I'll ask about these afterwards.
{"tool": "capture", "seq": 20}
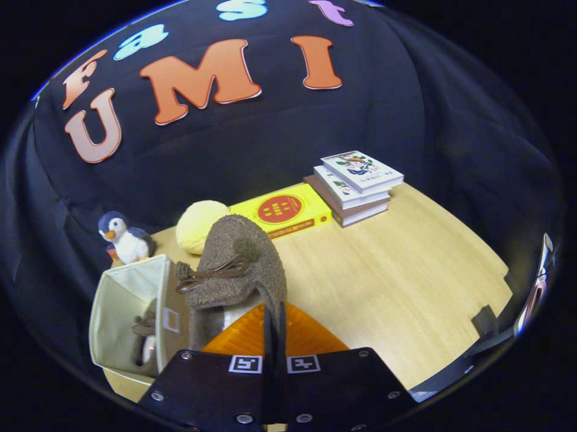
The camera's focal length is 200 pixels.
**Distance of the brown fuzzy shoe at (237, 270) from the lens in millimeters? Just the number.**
148

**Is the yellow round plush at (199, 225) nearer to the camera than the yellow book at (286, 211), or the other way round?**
yellow round plush

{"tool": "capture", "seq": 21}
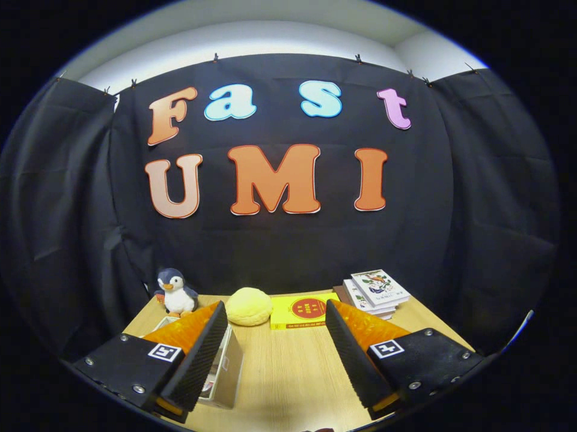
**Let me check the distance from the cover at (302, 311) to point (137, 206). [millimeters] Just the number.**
949

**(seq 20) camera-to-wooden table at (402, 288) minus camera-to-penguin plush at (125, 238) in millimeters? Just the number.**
-110

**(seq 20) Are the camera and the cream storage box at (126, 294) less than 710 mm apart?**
Yes

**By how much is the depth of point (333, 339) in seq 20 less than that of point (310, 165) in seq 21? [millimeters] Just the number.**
676

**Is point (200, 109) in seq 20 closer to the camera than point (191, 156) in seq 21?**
Yes

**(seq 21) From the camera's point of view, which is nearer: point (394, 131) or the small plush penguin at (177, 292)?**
small plush penguin at (177, 292)

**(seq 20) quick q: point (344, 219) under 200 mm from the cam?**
No

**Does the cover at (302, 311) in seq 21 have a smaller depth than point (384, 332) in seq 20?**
No

